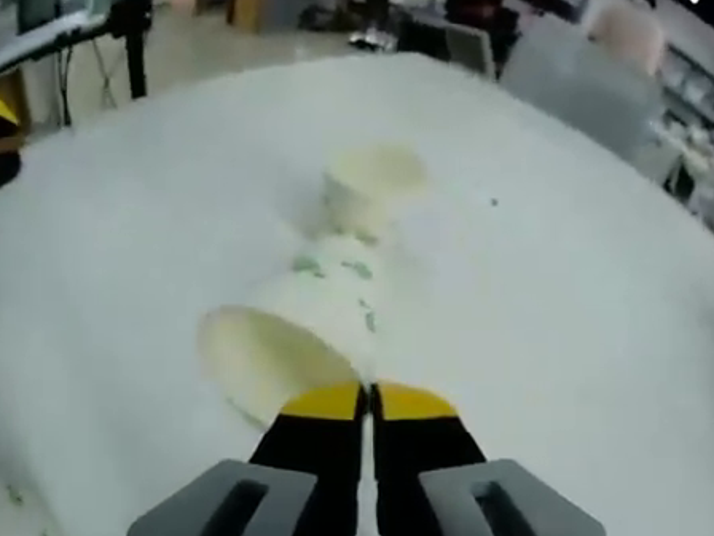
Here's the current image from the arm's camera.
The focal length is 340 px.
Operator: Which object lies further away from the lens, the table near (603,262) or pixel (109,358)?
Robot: table near (603,262)
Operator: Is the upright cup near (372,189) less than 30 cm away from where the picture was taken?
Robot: yes
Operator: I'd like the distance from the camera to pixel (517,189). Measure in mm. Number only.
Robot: 391
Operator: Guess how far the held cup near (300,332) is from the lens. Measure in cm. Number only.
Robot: 11.5
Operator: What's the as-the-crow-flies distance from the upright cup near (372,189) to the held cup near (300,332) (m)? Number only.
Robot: 0.117
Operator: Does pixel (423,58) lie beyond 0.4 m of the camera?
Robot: yes
